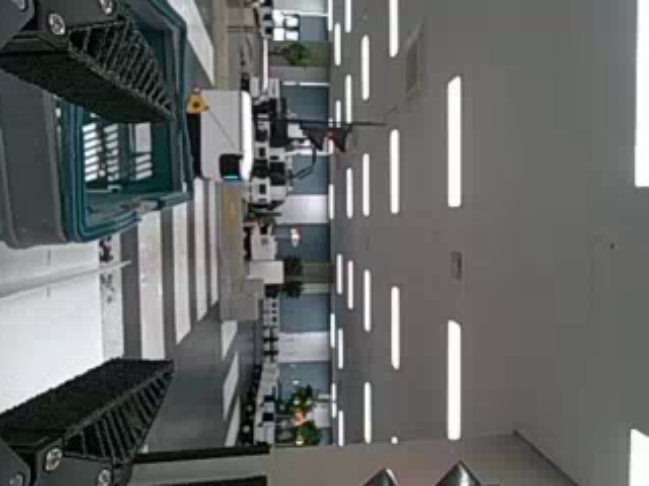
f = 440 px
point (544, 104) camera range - 2.81 meters
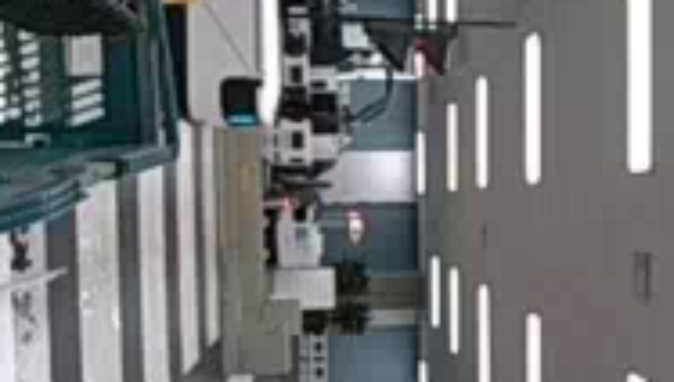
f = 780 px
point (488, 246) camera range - 8.48 meters
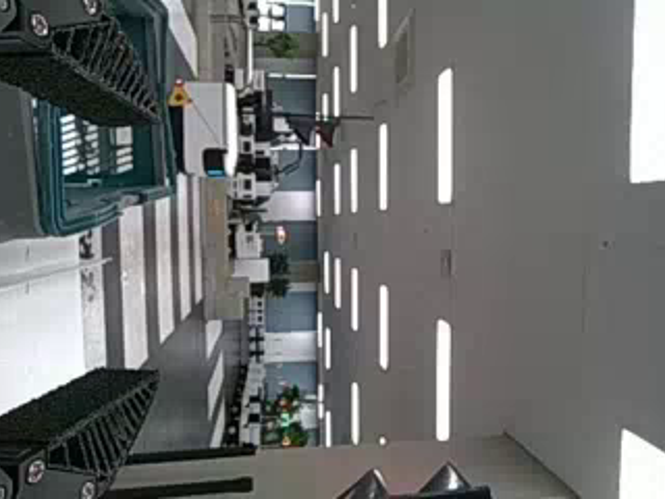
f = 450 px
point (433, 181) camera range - 4.74 meters
